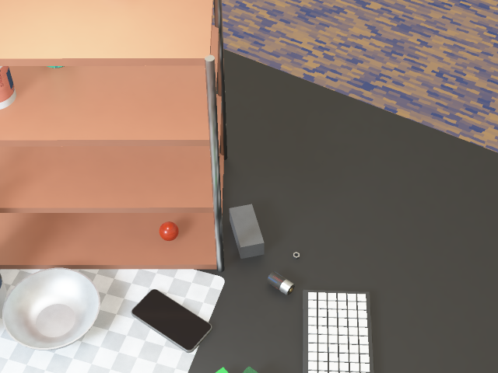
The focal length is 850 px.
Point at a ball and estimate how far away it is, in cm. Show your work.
Location: (169, 231)
Edge pixels: (159, 231), (178, 231)
Apparent span = 178 - 159 = 19 px
True span ≈ 3.9 cm
Distance = focal length × true span / apparent span = 850 × 3.9 / 19 = 174.5 cm
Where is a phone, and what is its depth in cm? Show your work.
Location: (171, 320)
Edge pixels: (161, 335), (181, 305)
Apparent span = √((181 - 161)² + (335 - 305)²) = 36 px
True span ≈ 7.1 cm
Distance = focal length × true span / apparent span = 850 × 7.1 / 36 = 167.6 cm
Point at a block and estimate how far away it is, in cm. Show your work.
Location: (247, 231)
Edge pixels: (239, 207), (254, 256)
Apparent span = √((254 - 239)² + (256 - 207)²) = 51 px
True span ≈ 11.0 cm
Distance = focal length × true span / apparent span = 850 × 11.0 / 51 = 183.3 cm
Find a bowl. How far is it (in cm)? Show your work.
Location: (50, 308)
Edge pixels: (51, 268), (51, 350)
Apparent span = 350 - 268 = 82 px
True span ≈ 16.5 cm
Distance = focal length × true span / apparent span = 850 × 16.5 / 82 = 171.0 cm
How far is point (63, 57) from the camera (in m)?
1.309
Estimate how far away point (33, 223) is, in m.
1.779
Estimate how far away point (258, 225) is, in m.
1.743
